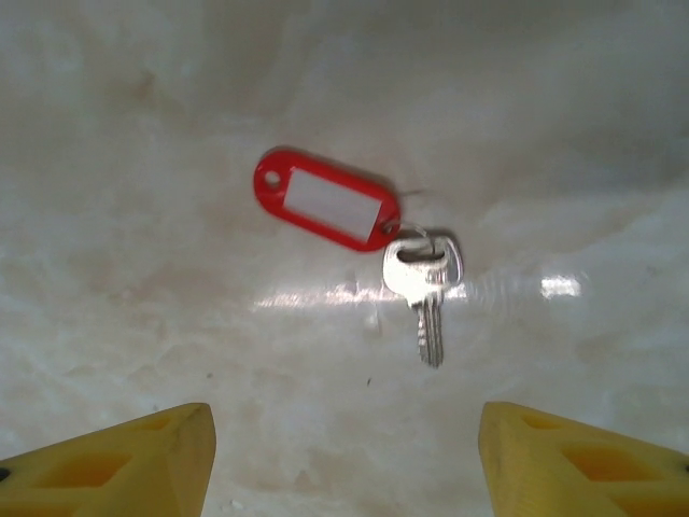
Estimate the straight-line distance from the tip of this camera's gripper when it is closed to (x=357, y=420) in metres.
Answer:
0.09

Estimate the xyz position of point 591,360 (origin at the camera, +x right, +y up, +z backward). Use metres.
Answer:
(0.083, -0.033, -0.142)

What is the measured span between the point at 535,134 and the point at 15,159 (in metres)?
0.18

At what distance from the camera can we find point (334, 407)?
0.593 ft

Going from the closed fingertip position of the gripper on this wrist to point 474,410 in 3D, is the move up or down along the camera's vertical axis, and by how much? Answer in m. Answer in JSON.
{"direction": "down", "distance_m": 0.022}

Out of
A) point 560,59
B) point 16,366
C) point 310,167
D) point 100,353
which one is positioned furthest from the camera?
point 16,366

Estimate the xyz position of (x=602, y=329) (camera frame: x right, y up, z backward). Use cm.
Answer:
(8.3, -2.1, -13.6)

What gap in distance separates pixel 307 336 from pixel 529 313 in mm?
81

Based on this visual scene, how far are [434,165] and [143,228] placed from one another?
0.11 metres

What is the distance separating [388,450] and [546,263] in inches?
4.29

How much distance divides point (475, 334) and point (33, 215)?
0.581ft

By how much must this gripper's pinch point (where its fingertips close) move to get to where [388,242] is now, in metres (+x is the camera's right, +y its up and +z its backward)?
(0.013, 0.042, -0.041)

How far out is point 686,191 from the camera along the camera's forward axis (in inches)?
4.39

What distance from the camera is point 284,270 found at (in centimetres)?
15.3

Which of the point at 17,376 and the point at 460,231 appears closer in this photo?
the point at 460,231

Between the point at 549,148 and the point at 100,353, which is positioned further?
the point at 100,353

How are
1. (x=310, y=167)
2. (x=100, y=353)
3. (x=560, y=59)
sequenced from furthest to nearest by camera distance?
1. (x=100, y=353)
2. (x=310, y=167)
3. (x=560, y=59)

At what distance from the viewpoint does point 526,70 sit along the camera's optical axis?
107mm

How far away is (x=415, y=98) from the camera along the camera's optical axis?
116 mm

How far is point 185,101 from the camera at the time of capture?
13.1cm

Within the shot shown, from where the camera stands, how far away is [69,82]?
0.14 metres

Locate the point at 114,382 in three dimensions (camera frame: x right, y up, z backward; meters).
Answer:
(-0.114, -0.059, -0.208)

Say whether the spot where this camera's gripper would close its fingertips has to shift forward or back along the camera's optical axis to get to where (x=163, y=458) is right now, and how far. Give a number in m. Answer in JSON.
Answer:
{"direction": "back", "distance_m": 0.024}

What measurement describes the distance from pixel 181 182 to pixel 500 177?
104 millimetres

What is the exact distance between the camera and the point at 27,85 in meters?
0.14

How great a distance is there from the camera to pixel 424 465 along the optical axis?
18.5 cm

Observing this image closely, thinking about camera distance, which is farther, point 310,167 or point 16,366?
point 16,366
